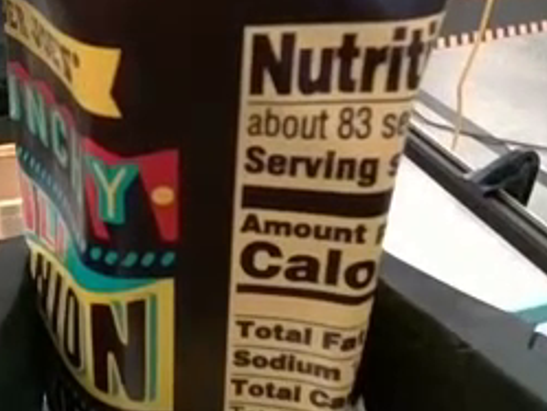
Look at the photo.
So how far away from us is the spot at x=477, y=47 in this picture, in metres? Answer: Approx. 3.132 m.
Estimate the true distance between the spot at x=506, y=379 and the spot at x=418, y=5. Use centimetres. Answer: Approx. 3.6 cm.
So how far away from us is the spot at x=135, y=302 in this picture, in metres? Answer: Approx. 0.078 m.
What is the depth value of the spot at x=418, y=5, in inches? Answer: Approx. 2.6 in.
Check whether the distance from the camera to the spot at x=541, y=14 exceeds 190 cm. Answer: Yes.
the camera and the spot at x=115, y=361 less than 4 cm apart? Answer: No.
